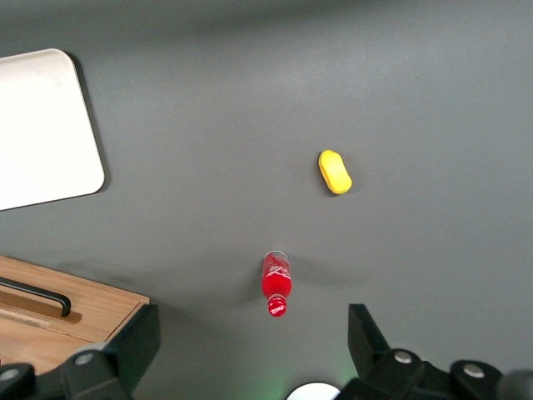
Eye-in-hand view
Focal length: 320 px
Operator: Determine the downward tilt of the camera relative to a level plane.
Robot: About 80 degrees
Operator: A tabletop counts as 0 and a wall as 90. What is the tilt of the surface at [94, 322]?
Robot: About 90 degrees
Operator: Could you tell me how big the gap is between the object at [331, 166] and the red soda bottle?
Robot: About 15.5 cm
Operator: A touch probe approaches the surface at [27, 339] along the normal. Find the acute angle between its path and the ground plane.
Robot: About 53 degrees
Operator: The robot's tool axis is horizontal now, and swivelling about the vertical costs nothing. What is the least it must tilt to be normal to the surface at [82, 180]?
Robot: About 89 degrees
